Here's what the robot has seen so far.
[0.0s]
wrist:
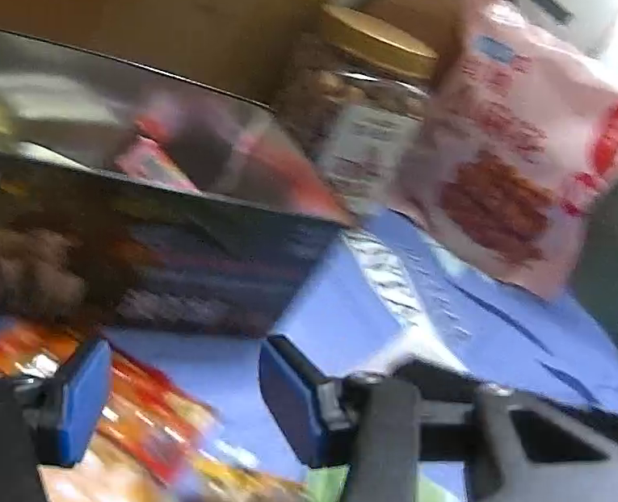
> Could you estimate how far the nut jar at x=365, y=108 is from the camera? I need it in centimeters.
41.3 centimetres
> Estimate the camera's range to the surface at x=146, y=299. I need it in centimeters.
26.6 centimetres
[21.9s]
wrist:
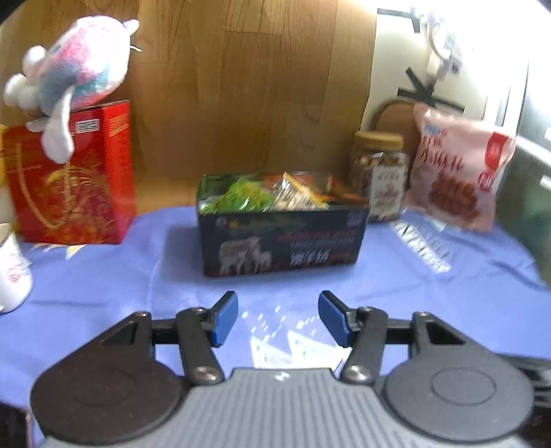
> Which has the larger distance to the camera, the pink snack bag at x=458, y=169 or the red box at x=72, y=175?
the pink snack bag
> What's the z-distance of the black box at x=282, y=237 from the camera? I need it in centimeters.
27.9 centimetres
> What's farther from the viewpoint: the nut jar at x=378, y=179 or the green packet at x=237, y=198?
the nut jar
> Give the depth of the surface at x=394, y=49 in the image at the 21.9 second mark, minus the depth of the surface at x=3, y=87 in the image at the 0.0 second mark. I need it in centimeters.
8.2 centimetres
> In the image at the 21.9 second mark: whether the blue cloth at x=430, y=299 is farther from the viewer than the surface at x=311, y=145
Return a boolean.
false
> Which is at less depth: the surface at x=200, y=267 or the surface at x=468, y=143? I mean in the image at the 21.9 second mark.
the surface at x=200, y=267
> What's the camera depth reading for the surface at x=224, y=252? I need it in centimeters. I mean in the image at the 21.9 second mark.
27.0 centimetres
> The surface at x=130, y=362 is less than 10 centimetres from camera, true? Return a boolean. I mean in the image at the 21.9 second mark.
true
